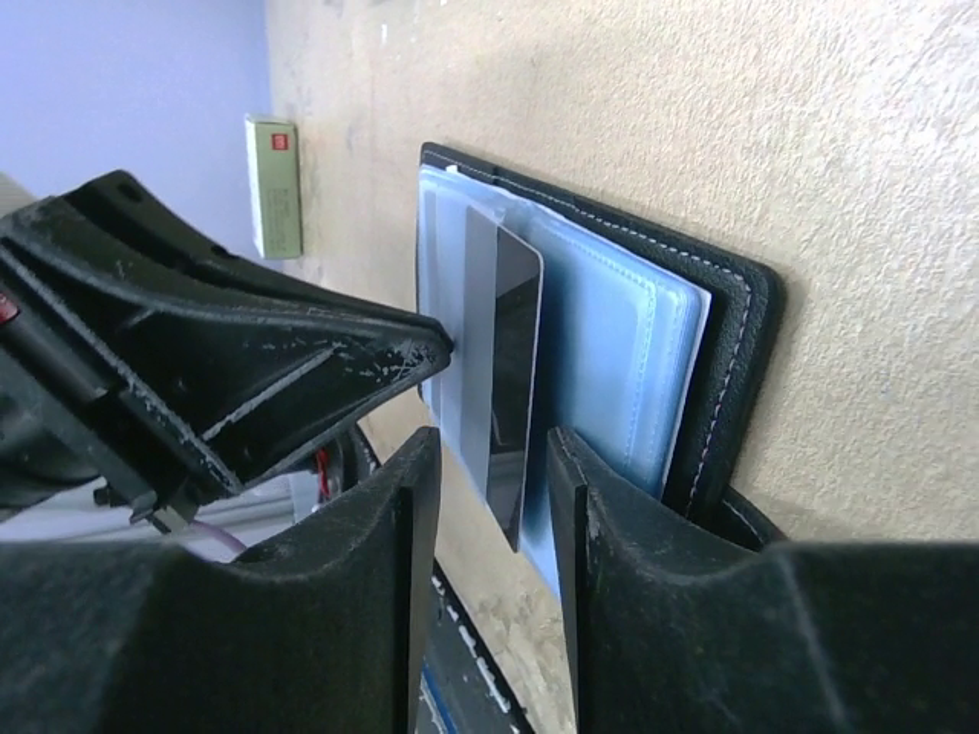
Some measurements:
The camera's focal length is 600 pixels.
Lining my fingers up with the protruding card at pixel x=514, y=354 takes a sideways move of 0.5 centimeters right.
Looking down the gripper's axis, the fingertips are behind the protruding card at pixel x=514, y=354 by 1.8 centimeters.
